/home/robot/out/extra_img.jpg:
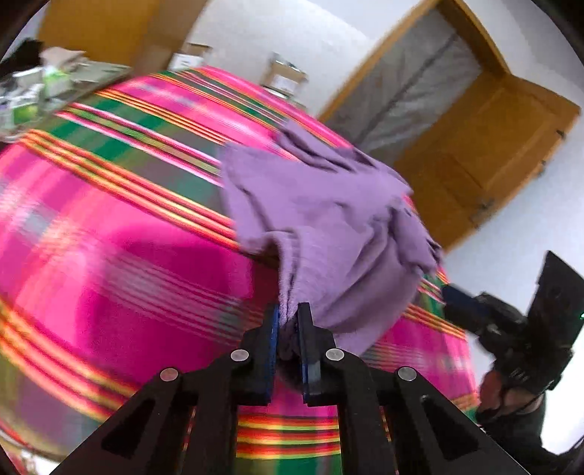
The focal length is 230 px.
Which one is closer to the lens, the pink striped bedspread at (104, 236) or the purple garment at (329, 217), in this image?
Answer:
the pink striped bedspread
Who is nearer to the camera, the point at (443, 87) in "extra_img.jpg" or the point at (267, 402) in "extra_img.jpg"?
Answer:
the point at (267, 402) in "extra_img.jpg"
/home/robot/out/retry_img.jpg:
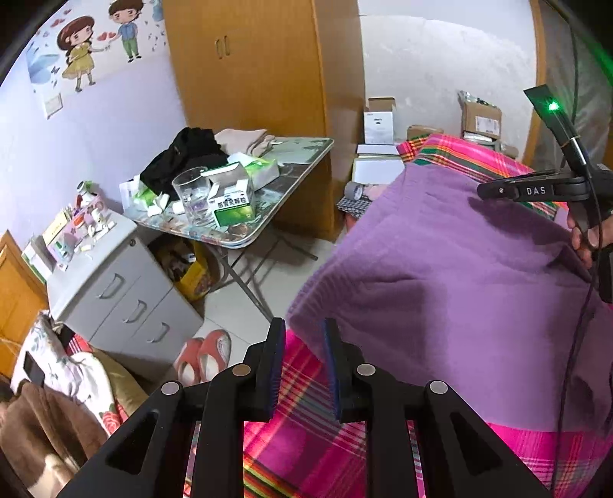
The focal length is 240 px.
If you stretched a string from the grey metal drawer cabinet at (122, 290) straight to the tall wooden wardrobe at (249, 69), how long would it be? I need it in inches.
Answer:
37 in
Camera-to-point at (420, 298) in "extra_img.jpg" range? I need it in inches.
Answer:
12 in
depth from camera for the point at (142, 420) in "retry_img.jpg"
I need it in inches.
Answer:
2 in
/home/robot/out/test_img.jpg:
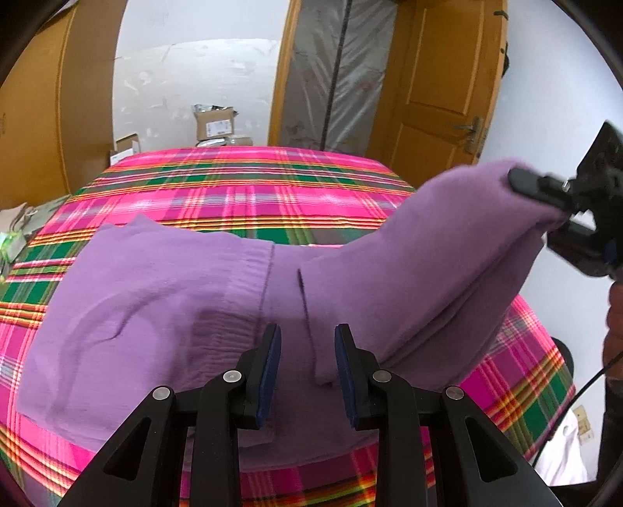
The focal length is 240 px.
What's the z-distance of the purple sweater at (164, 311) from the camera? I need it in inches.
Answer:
5 in
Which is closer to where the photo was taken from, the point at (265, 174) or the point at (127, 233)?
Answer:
the point at (127, 233)
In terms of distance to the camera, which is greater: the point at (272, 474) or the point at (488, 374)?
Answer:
the point at (488, 374)
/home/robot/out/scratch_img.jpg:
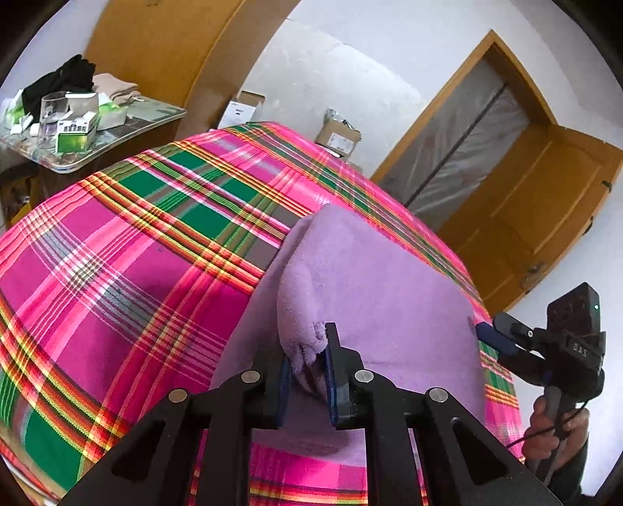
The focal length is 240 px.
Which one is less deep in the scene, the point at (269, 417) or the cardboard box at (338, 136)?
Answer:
the point at (269, 417)
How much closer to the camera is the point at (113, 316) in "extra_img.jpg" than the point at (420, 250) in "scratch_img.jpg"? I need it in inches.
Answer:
15 in
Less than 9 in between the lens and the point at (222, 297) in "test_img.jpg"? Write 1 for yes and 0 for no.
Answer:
1
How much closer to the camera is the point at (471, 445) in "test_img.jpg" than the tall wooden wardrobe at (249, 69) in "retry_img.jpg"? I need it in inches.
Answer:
25 in
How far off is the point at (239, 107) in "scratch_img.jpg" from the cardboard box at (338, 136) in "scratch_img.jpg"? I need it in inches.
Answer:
22 in
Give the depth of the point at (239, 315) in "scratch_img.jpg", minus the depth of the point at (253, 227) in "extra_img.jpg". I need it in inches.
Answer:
-2 in
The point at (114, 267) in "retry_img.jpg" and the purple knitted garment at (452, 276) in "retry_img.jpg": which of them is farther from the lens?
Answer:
the point at (114, 267) in "retry_img.jpg"
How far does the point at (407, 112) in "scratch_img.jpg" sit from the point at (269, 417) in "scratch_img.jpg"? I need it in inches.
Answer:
59 in
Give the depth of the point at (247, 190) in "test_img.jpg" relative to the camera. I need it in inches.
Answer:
14 in
